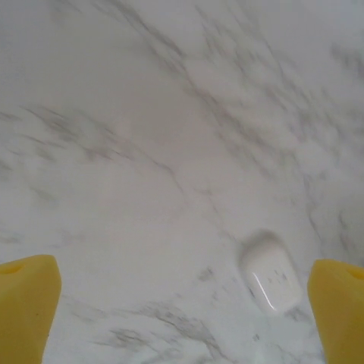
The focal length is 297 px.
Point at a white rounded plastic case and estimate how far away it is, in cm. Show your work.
Pixel: (270, 268)
Edges: (251, 240), (289, 309)
Apparent span = √((289 - 251)² + (309 - 240)²) = 79 px
Real span ≈ 7.2 cm
Distance from the camera = focal length × real span / apparent span = 297 × 7.2 / 79 = 27.1 cm
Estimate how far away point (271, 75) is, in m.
0.298
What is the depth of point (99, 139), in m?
0.246
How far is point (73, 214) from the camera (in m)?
0.234
